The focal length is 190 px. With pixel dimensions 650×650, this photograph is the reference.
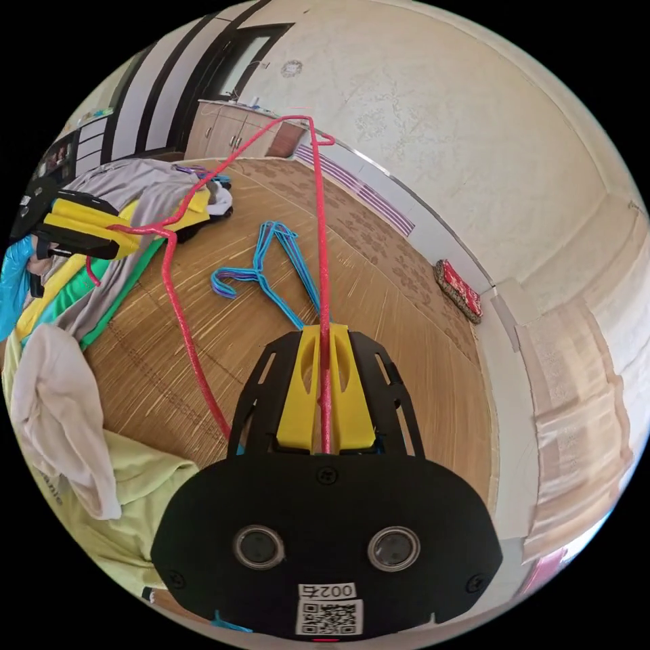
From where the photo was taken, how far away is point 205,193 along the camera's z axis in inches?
16.00

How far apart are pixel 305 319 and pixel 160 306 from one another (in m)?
0.348

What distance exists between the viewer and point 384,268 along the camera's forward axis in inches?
38.86

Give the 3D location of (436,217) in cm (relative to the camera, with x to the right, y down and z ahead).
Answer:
(105.7, -107.6, 147.8)

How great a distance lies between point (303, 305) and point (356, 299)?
0.774 ft

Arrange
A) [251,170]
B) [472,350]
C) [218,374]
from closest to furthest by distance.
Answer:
1. [218,374]
2. [251,170]
3. [472,350]

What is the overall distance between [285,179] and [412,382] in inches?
55.25

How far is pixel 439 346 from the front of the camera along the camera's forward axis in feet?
2.886

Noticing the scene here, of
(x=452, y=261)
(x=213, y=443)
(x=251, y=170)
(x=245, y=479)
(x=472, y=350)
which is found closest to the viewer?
(x=245, y=479)

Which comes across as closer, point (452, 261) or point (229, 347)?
point (229, 347)

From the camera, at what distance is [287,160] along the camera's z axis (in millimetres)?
1369

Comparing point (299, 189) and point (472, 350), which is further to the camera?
point (472, 350)

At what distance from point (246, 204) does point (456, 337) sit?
4.609ft

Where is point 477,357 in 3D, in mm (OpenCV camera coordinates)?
(1146, 227, 1175)

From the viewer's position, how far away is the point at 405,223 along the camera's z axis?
1613 mm

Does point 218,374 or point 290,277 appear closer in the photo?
point 218,374

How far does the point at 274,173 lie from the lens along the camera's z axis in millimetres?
1015

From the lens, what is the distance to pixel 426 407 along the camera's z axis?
0.585 meters

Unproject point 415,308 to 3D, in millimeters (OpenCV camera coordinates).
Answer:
(467, -105, 942)

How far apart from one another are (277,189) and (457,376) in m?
1.405

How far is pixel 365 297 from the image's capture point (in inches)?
28.38

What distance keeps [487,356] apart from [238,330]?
6.048 feet

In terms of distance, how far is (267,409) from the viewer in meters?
0.068
